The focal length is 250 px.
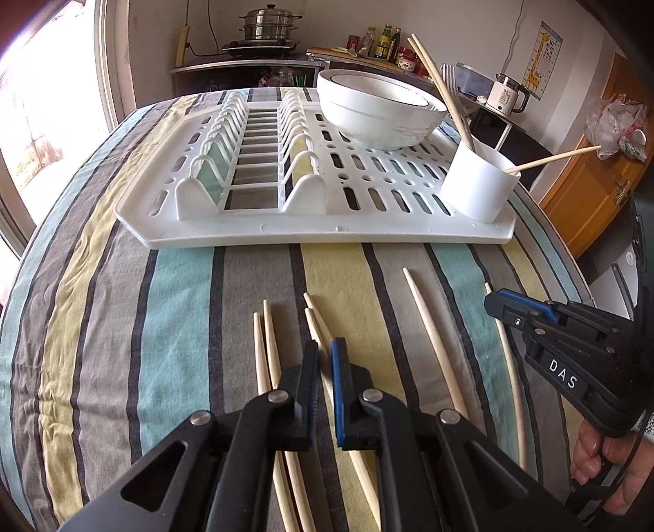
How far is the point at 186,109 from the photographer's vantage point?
0.301 metres

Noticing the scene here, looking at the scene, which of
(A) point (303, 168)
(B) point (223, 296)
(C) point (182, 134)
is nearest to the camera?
(B) point (223, 296)

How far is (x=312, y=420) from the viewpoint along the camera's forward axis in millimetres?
70

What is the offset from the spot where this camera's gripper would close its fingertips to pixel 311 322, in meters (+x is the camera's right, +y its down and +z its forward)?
(-0.006, -0.012, 0.008)

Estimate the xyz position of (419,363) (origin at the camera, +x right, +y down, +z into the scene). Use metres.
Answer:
(0.056, 0.048, 0.134)

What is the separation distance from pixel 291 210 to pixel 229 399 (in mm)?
125

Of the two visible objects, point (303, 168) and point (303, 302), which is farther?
point (303, 168)

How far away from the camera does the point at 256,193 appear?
184 mm

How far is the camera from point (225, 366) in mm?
118

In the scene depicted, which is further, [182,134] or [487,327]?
[182,134]

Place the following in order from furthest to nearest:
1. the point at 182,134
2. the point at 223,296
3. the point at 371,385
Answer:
the point at 182,134 > the point at 223,296 > the point at 371,385

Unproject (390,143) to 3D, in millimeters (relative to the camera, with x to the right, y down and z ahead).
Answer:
(73, -150, 237)

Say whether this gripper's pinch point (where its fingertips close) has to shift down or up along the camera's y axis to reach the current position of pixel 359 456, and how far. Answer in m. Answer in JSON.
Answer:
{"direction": "down", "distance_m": 0.051}

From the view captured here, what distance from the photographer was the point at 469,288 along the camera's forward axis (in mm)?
171

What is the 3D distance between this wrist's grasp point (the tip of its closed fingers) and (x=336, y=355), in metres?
0.030

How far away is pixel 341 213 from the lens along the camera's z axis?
181 millimetres

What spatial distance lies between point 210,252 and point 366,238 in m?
0.106

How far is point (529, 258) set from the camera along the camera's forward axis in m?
0.214

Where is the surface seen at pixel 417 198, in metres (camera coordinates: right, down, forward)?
(0.088, -0.078, 0.214)

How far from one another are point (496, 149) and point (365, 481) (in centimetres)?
156.0

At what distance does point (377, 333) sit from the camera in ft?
0.465

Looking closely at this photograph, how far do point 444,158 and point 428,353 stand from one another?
0.895 ft

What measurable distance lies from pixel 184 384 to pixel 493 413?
0.186 metres

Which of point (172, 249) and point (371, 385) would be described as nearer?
point (371, 385)

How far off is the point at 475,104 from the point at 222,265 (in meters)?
1.375

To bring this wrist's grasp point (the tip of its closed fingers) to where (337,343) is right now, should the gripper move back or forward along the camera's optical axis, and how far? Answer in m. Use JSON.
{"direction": "back", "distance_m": 0.020}

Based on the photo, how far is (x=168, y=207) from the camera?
6.29 inches
